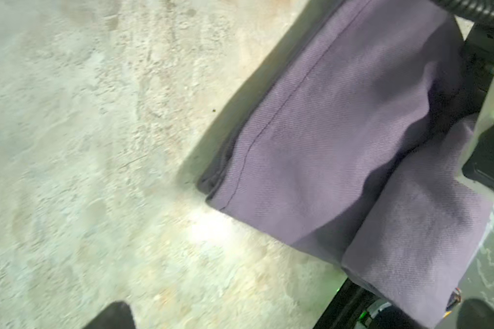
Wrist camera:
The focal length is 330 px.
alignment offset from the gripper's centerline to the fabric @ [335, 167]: Right: 3.2 cm and down: 6.4 cm.
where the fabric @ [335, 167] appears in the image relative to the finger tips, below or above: Above.
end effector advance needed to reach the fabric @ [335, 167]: 16.3 cm.
